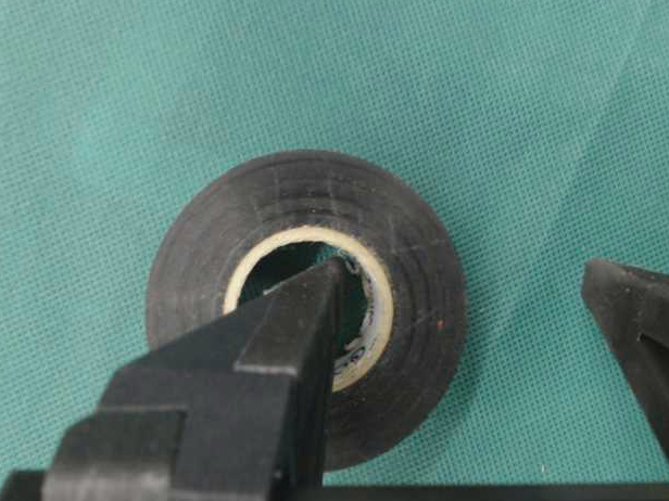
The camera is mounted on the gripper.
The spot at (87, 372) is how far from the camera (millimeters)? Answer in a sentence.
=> The estimated depth of the spot at (87, 372) from the camera is 165 mm.
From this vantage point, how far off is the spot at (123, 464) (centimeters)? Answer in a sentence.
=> The range from the camera to the spot at (123, 464) is 7.3 cm.
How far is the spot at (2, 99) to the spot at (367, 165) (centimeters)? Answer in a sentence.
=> The direct distance between the spot at (2, 99) and the spot at (367, 165) works out to 8.7 cm.
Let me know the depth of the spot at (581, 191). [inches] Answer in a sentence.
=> Looking through the camera, the spot at (581, 191) is about 7.1 in away.
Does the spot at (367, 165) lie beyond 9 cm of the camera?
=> yes
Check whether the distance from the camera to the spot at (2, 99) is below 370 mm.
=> yes
